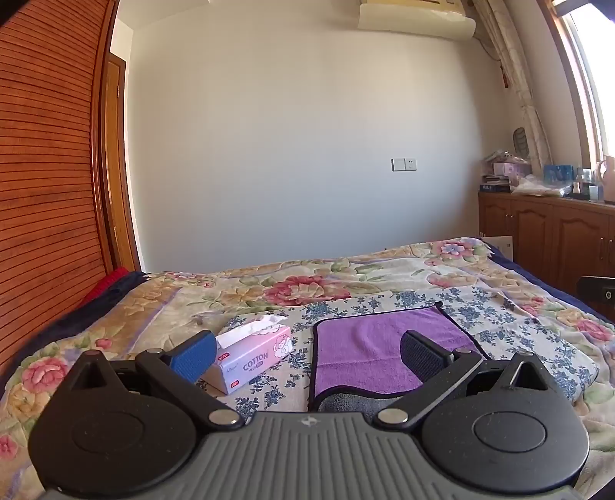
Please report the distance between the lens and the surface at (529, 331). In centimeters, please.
41.0 centimeters.
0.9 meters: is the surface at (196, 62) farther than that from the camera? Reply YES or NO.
YES.
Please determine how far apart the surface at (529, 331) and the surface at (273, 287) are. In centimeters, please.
72.4 centimeters.
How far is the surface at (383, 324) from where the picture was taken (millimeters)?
540 millimeters.
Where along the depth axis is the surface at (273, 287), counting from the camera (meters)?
0.902 meters.
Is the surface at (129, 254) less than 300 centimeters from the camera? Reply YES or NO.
YES.
